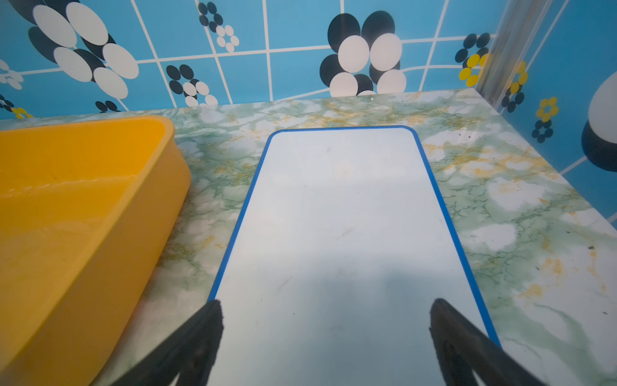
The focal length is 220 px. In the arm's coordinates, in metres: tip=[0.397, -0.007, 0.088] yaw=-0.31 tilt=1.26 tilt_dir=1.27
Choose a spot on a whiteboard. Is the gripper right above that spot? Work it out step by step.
Whiteboard: pixel (344, 258)
Spot straight below the gripper: (322, 352)
Error right in the image ≈ 0.021 m
Error up in the image ≈ 0.063 m
Image right, in the arm's axes = (cos(yaw), sin(yaw)) = (cos(-0.31), sin(-0.31)) = (0.952, -0.305)
Image up, in the arm's axes = (-sin(yaw), cos(yaw)) = (0.305, 0.952)
Move = error right × image right + error up × image up = 0.021 × (0.952, -0.305) + 0.063 × (0.305, 0.952) = (0.039, 0.054) m
New position = tip + move = (0.397, -0.007) + (0.039, 0.054) = (0.436, 0.047) m
Distance to move = √(0.039² + 0.054²) = 0.067 m
Lined up (within 0.02 m)? 0.067 ≥ 0.02, so no
